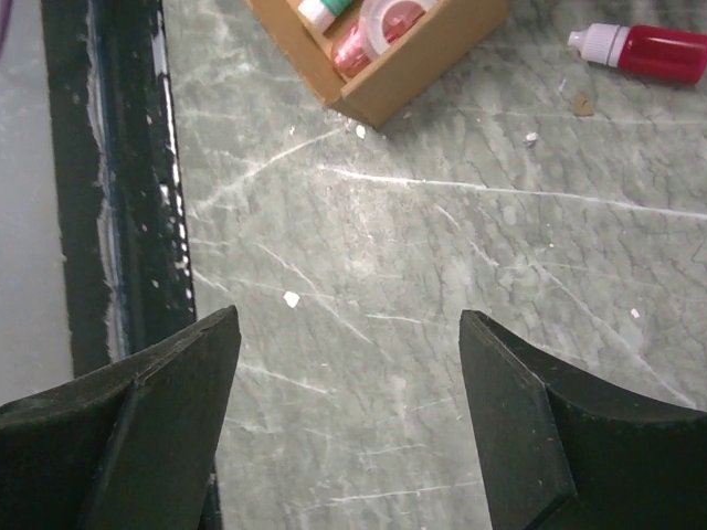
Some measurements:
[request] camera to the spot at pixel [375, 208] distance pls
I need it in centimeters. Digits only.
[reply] 27.1
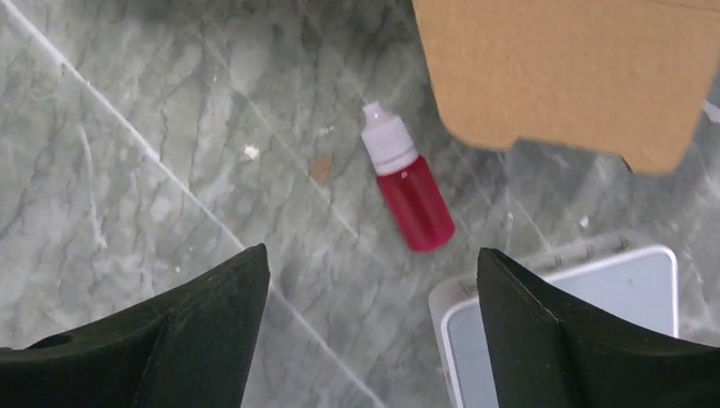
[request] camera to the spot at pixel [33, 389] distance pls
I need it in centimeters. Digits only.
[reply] 5.6
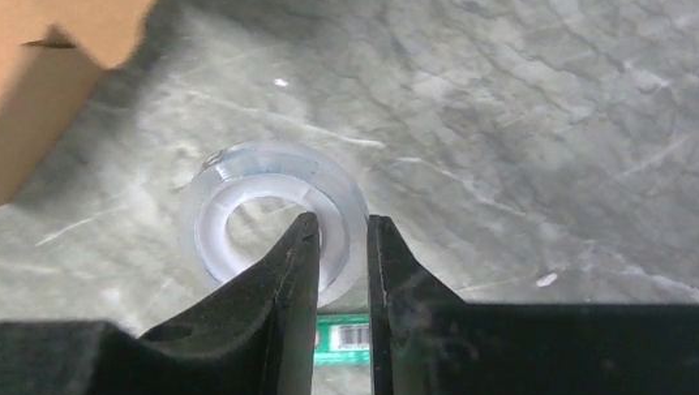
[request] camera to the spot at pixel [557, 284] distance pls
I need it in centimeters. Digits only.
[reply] 22.1
